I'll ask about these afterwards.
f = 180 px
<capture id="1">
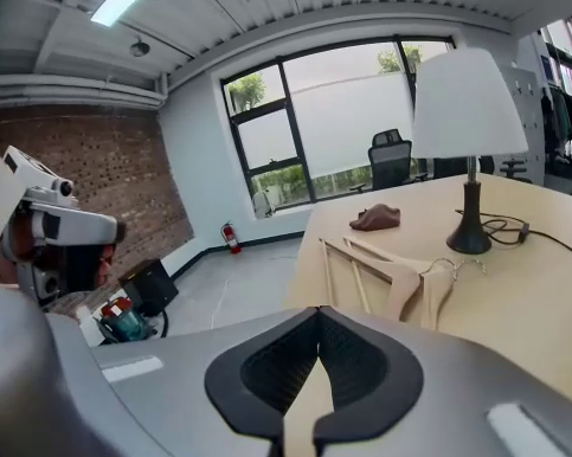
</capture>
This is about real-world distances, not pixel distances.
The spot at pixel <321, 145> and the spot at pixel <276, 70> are 129.0 cm apart.
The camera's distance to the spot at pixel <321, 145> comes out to 227.5 cm.
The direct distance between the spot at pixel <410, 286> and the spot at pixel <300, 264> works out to 25.5 cm.
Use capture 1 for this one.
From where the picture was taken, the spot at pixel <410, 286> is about 22.3 cm away.
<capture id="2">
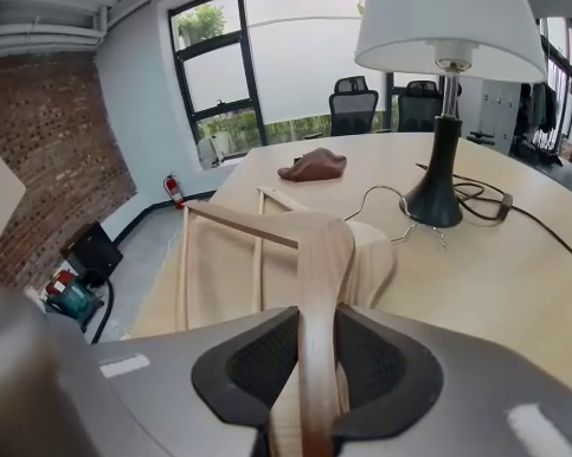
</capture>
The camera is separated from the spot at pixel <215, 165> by 220.7 cm.
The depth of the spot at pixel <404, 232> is 19.6 cm.
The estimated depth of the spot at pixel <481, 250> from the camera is 13.5 cm.
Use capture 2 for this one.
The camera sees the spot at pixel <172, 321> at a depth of 16.9 cm.
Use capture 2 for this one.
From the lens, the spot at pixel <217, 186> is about 235.5 cm away.
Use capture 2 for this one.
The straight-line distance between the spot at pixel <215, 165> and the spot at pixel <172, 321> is 237.0 cm.
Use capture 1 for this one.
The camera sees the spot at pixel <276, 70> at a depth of 201.2 cm.
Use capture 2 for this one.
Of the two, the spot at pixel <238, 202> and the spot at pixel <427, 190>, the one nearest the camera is the spot at pixel <427, 190>.
